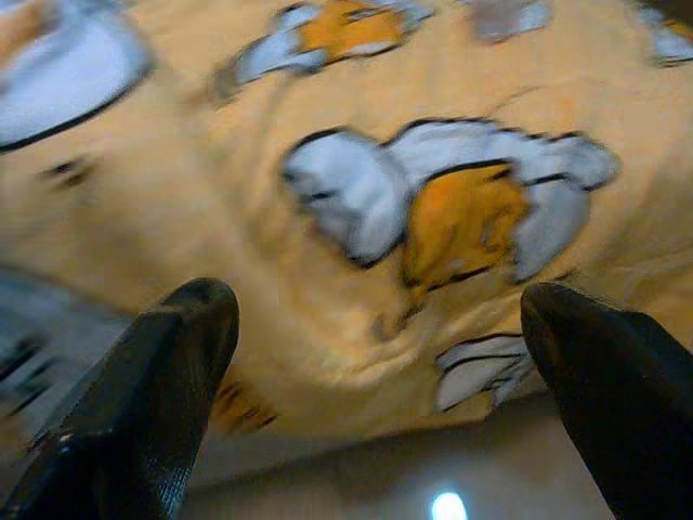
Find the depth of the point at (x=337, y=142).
Approx. 0.340 m.
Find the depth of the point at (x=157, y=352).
Approx. 0.066 m.
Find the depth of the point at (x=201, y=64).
Approx. 0.351 m.
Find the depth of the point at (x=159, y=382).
Approx. 0.064 m.
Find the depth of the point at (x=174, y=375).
Approx. 0.069 m.
